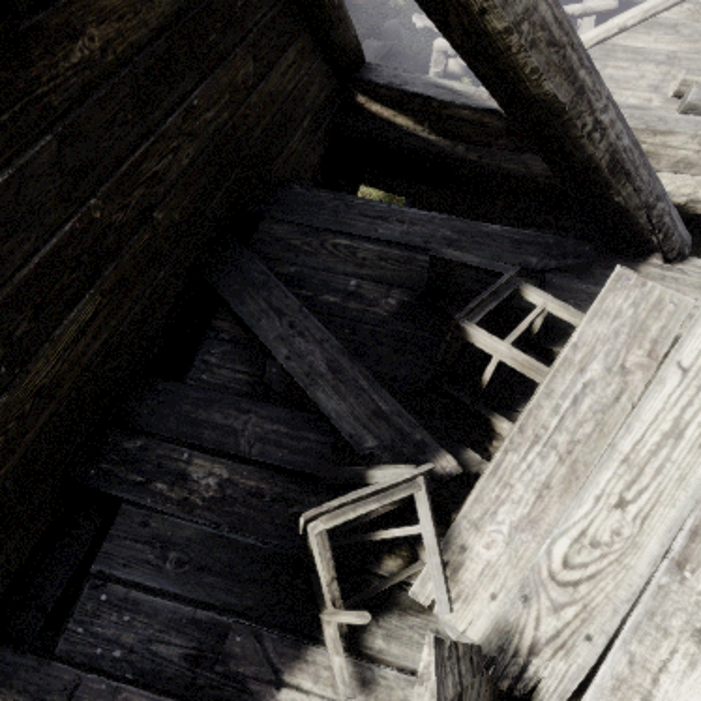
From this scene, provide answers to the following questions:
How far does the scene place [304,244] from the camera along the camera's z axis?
4.31 m

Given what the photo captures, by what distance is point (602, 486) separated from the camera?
8.41ft

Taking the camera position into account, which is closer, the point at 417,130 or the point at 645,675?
the point at 645,675

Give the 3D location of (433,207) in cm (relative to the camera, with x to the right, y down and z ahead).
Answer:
(94, -167, 768)

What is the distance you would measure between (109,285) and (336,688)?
7.00 ft

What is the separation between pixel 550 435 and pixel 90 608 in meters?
2.21

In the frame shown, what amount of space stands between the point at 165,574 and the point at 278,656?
2.15 ft

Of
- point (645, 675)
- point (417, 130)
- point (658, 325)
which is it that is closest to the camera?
point (645, 675)

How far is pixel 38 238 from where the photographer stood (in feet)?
7.46

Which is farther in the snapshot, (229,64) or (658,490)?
(229,64)

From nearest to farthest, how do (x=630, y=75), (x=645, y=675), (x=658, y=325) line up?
1. (x=645, y=675)
2. (x=658, y=325)
3. (x=630, y=75)

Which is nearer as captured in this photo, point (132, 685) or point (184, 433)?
point (132, 685)

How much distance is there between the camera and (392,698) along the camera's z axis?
2436 millimetres

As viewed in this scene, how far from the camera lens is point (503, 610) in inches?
94.8

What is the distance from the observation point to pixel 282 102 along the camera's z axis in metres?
4.84

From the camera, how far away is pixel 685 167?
6637 millimetres

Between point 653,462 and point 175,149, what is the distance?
2732 millimetres

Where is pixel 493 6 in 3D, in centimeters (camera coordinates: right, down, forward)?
(60, -149, 297)

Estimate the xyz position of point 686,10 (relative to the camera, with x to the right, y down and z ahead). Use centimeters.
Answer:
(803, -815, 1707)

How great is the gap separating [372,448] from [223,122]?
2.23m

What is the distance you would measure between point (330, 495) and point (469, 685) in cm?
118

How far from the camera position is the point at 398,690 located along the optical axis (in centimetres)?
246

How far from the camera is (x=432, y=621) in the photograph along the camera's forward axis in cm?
270
